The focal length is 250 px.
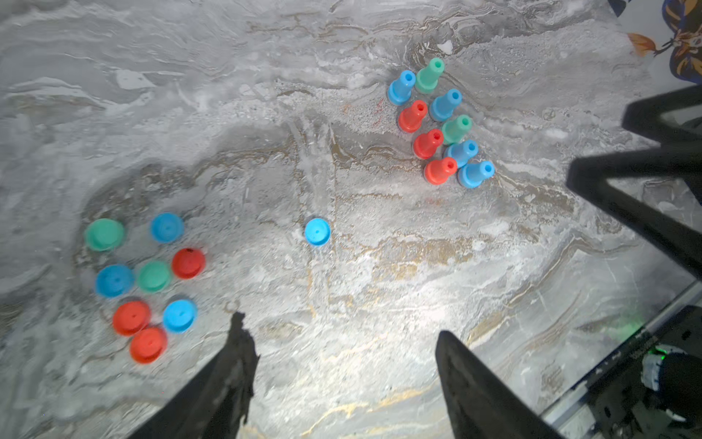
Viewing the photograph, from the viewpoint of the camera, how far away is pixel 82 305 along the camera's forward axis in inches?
8.38

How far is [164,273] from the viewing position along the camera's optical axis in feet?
0.736

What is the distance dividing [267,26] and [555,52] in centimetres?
37.6

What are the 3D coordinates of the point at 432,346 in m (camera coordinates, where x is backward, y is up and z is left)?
(-0.256, -0.136, -0.090)

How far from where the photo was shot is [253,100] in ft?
0.855

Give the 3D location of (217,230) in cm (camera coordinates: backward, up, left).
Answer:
(-23.8, -2.2, 12.4)

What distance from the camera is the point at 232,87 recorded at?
259mm

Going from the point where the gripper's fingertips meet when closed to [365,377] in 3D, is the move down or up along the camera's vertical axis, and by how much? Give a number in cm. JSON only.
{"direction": "down", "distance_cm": 10.7}

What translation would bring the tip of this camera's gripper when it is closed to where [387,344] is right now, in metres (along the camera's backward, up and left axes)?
(-0.154, -0.080, -0.042)

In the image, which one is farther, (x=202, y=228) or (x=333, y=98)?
(x=333, y=98)

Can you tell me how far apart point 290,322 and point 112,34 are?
0.324 m

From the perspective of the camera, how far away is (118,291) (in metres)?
0.215

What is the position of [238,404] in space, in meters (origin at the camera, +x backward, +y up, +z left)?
(-0.081, -0.061, 0.035)

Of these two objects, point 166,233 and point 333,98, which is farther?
point 333,98

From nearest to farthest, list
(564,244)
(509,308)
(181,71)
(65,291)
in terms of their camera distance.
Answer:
(65,291), (181,71), (509,308), (564,244)

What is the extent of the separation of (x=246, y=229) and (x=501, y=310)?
287 millimetres

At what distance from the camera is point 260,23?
273 mm

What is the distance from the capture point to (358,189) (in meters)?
0.266

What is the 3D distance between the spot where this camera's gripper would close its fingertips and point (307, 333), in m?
0.162

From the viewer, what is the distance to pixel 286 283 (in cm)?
24.2

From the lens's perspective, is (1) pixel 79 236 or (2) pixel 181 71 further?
(2) pixel 181 71

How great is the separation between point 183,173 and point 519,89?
404 mm

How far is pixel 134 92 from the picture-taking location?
243 millimetres

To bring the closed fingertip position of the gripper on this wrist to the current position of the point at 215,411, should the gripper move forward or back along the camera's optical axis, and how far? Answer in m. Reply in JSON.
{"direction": "back", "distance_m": 0.030}

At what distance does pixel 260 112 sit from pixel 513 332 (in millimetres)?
355

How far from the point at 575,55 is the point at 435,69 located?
240 millimetres

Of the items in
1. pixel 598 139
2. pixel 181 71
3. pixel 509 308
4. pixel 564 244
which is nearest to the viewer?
pixel 181 71
